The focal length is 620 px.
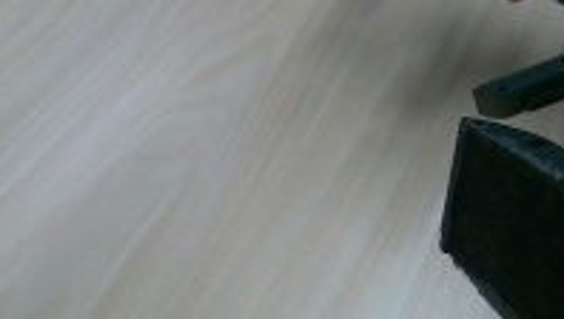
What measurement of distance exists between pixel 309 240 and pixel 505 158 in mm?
229

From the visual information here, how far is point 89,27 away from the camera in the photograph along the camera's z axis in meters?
0.338

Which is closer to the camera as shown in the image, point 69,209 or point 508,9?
point 69,209

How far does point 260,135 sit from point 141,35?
90mm

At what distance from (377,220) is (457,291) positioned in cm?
5.0

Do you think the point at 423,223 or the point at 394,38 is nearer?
the point at 423,223

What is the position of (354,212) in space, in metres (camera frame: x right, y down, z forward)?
(0.035, 0.026, 0.334)

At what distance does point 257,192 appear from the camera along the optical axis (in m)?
0.321

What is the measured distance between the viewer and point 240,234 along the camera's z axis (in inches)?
12.05

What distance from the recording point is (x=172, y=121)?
324 mm

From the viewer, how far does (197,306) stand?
0.924 feet

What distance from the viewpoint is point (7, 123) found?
291mm

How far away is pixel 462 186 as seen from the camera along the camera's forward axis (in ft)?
0.329

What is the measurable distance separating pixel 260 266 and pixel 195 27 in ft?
0.487

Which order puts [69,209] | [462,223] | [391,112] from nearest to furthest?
[462,223] → [69,209] → [391,112]

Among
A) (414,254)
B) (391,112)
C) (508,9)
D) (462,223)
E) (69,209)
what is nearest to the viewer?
(462,223)

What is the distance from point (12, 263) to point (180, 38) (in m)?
0.161

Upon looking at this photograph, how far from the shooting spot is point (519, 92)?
0.297 meters

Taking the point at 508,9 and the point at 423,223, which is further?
the point at 508,9

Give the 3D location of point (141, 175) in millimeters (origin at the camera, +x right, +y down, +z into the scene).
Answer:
(-70, 8, 303)

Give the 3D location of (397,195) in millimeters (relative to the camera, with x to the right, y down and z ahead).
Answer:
(59, 18, 348)

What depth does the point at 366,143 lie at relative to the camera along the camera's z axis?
1.177 ft

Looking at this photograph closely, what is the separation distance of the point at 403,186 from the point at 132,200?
0.147 m
